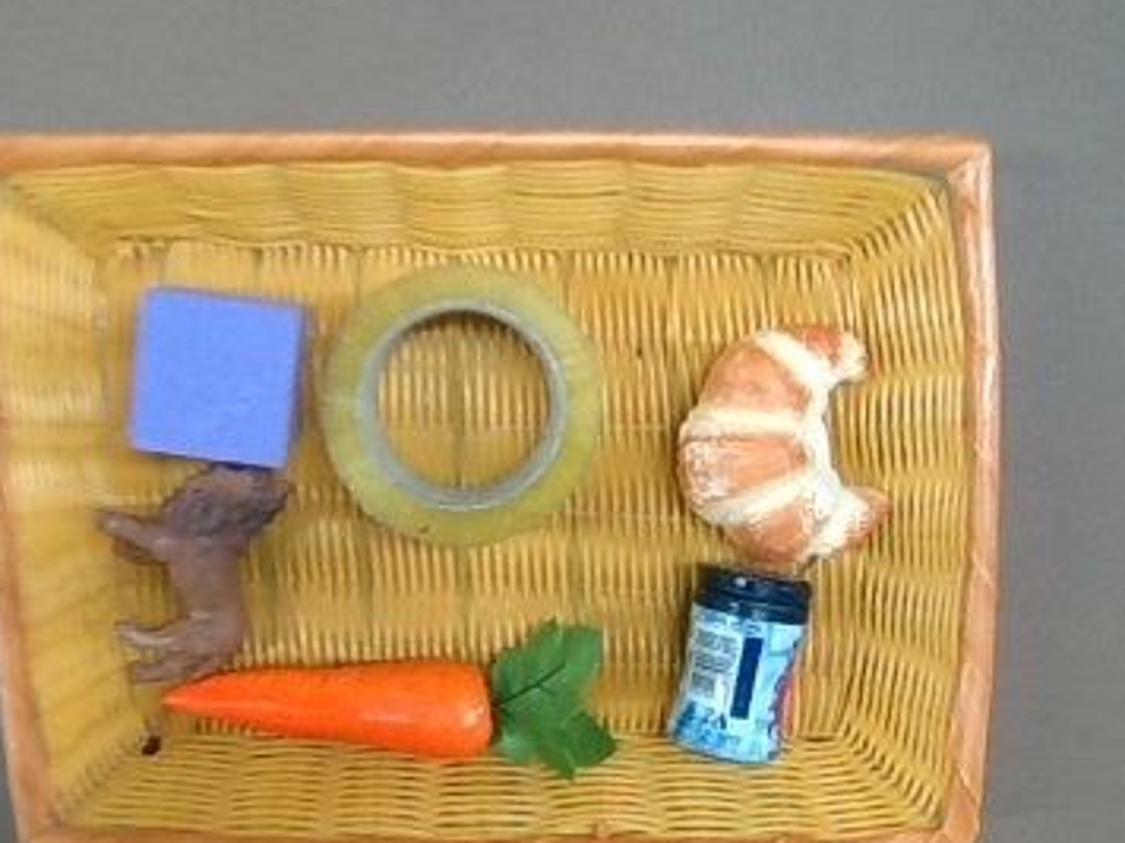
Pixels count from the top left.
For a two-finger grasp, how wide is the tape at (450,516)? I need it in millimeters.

109 millimeters

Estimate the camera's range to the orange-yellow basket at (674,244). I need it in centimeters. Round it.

51 centimeters

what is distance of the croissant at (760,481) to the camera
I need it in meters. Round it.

0.49 meters

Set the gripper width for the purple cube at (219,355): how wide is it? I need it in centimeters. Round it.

6 centimeters

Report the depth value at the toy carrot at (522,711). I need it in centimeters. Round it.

52 centimeters

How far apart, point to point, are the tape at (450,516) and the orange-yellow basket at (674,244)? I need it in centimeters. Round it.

15 centimeters

